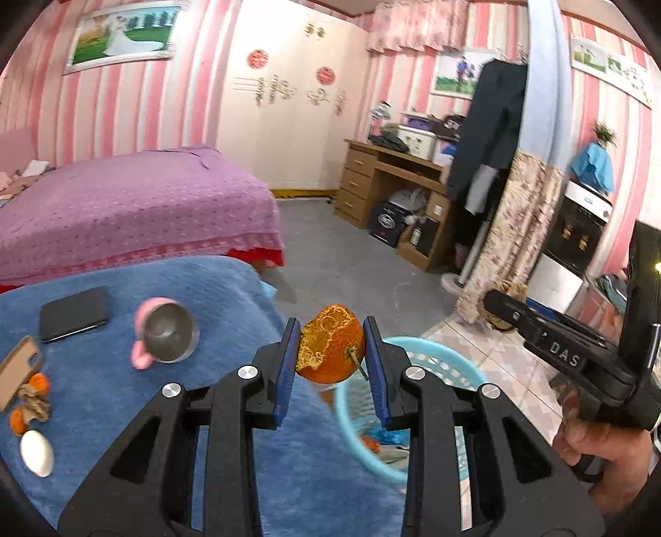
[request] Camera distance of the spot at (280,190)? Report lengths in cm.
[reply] Close to 253.4 cm.
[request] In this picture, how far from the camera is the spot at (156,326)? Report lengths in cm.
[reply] 25.6 cm or so.
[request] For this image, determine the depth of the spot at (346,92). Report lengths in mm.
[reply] 2343 mm, roughly.
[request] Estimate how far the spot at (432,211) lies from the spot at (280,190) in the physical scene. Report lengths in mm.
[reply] The distance is about 1565 mm.
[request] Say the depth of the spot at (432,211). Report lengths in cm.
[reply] Maybe 162.4 cm.
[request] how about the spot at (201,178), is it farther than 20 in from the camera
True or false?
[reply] true
